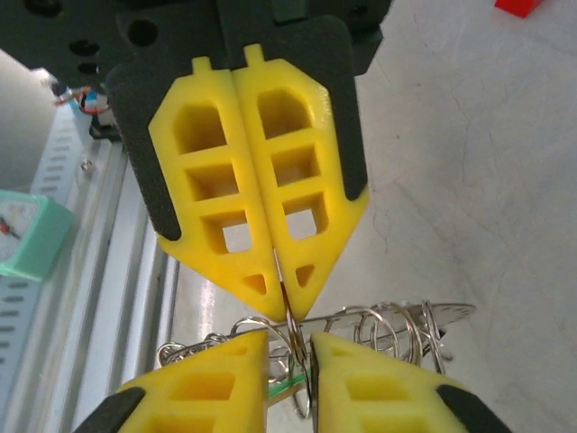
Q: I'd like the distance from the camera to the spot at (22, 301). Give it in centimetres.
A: 27.3 centimetres
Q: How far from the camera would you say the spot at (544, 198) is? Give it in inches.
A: 10.0 inches
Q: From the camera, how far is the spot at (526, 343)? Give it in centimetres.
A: 21.7 centimetres
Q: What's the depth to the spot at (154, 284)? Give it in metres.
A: 0.268 metres
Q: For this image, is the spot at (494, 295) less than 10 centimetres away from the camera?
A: no
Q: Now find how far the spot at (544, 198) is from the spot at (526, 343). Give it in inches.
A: 4.2 inches
